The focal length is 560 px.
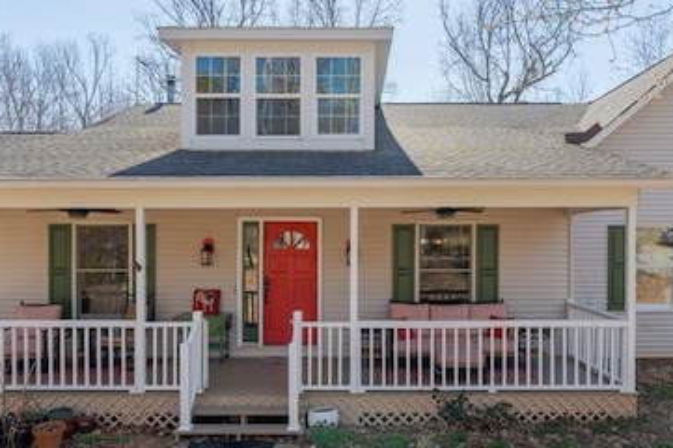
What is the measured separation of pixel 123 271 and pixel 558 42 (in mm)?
14673

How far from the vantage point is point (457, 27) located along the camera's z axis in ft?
75.6

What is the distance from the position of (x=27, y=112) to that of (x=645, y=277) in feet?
82.1

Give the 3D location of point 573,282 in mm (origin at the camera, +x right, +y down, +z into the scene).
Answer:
(4313, 1086, 10000)

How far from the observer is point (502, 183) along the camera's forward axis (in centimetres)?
686

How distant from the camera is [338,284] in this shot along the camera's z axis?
9554mm

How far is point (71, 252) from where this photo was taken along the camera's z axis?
9.62m

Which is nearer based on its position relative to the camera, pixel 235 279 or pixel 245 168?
pixel 245 168

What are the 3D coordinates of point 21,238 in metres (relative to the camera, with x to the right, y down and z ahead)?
(-5.39, 0.27, 9.80)

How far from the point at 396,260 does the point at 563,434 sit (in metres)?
4.00

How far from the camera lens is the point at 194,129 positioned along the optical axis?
921 centimetres

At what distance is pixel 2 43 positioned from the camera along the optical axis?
2513 cm

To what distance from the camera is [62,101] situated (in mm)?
26367

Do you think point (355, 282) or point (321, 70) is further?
point (321, 70)

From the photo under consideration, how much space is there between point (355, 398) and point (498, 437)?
178 cm

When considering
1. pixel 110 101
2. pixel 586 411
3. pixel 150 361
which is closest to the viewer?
pixel 586 411

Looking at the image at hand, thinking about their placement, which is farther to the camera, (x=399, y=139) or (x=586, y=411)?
(x=399, y=139)

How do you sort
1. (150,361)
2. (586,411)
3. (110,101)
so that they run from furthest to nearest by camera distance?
(110,101) → (150,361) → (586,411)

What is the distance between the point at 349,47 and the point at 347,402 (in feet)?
18.2

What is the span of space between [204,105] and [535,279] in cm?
633

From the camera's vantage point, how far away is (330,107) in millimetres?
9236

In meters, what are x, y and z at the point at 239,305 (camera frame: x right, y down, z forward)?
(-1.64, 1.40, 9.50)

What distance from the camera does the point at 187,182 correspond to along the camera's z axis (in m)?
6.94
